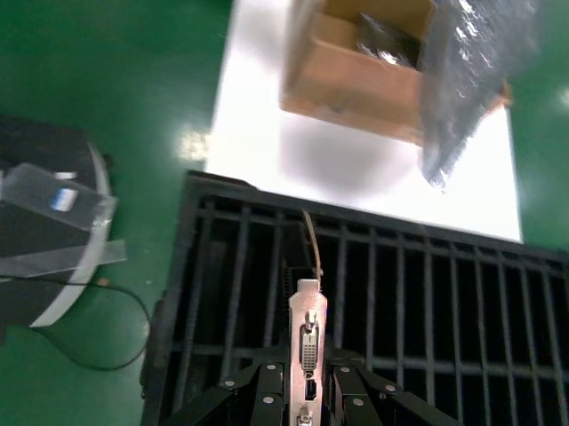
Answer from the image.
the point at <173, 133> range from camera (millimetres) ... 1217
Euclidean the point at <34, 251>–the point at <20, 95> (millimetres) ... 610
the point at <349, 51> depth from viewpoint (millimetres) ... 444
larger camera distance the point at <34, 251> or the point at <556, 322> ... point at <34, 251>
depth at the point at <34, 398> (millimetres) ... 940
